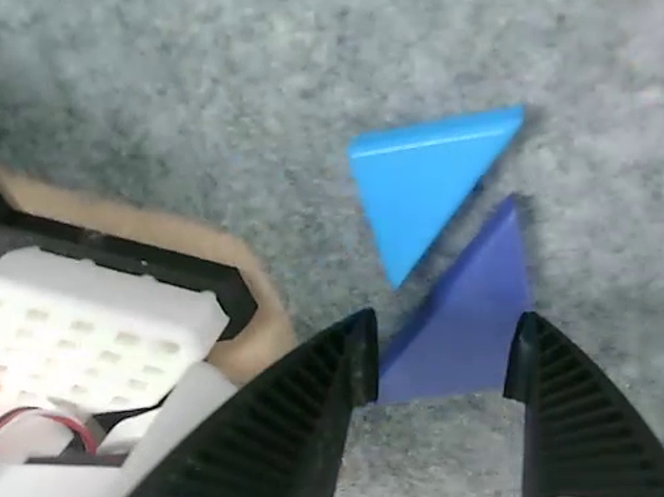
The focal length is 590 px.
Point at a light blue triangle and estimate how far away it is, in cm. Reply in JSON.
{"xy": [423, 179], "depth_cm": 11.9}
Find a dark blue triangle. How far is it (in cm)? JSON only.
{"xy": [469, 304], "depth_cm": 13.8}
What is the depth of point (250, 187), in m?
0.134
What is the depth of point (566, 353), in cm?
11.1
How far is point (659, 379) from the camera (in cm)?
14.4
